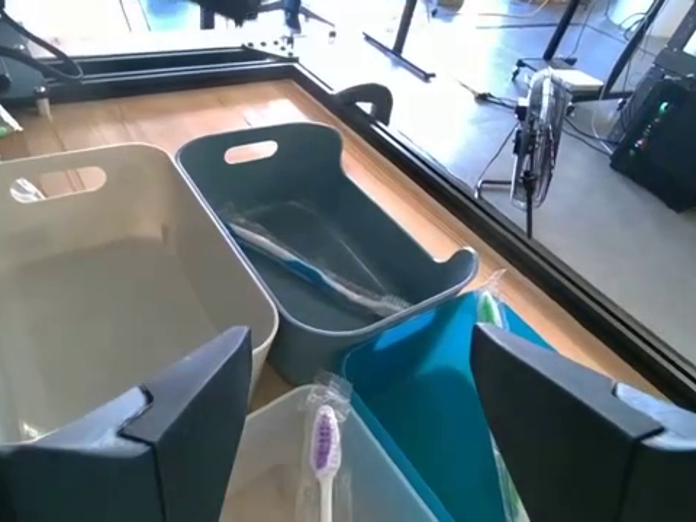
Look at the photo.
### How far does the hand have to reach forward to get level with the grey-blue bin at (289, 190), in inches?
The grey-blue bin at (289, 190) is 12.5 in ahead.

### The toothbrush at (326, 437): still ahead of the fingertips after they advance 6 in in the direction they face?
No

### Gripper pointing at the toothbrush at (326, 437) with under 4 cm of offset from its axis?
No

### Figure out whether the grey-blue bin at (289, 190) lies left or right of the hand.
Left, no doubt.

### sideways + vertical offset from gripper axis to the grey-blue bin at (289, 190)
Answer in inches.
Move the gripper 1.7 in left and 1.3 in down.

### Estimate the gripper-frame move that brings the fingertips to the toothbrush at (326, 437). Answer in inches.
In the tool frame, the offset from the fingertips to the toothbrush at (326, 437) is 0.4 in left, 3.6 in down and 2.8 in forward.

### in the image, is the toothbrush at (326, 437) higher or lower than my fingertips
The toothbrush at (326, 437) is lower in the image.

